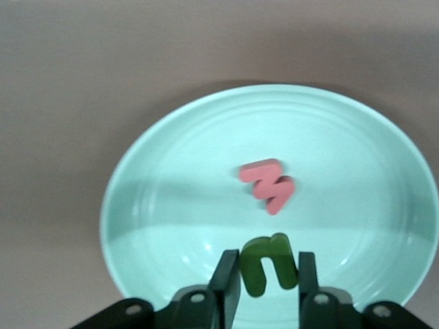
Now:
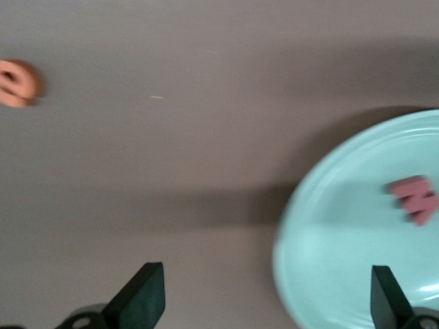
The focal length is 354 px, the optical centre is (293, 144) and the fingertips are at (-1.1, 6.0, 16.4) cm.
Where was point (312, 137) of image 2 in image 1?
[148, 110]
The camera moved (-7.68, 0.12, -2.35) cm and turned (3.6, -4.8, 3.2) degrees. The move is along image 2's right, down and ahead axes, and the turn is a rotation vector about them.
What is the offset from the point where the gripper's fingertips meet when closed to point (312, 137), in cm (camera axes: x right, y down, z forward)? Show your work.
In image 1: (148, 110)
Lens distortion: small
Without the rotation = (148, 110) rotated by (-3.6, 4.8, -3.2) degrees = (181, 140)
Shift in x = 181 - 312 = -131 px
Pixels from centre = 181 - 293 = -112 px
Depth = (focal length × move right - pixels from centre × move ahead) / shift = (354 × (-7.68) - (-112) × (-2.35)) / (-131) = (-2718.72 - 263.2) / (-131) = -2981.92 / (-131) = 22.8 cm
Right of the camera = (x - centre x) × depth / focal length = (312 - 293) × 22.8 / 354 = 1.2 cm
Down from the camera = (y - centre y) × depth / focal length = (137 - 144) × 22.8 / 354 = -0.5 cm
Offset = (right, down, depth) - fingertips = (1.2, -0.5, 22.8) - (-1.1, 6.0, 16.4) = (2.3, -6.5, 6.4) cm
Is that point where the fingertips would close? no
